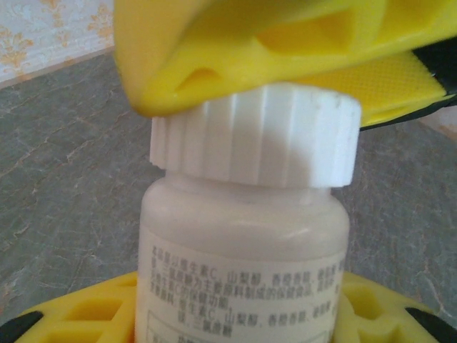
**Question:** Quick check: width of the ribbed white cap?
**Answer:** 1.6cm

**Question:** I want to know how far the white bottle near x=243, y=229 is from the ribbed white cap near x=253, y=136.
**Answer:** 1.6cm

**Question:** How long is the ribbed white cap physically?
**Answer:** 4.3cm

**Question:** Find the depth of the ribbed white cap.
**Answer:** 4.7cm

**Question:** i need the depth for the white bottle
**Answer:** 4.8cm

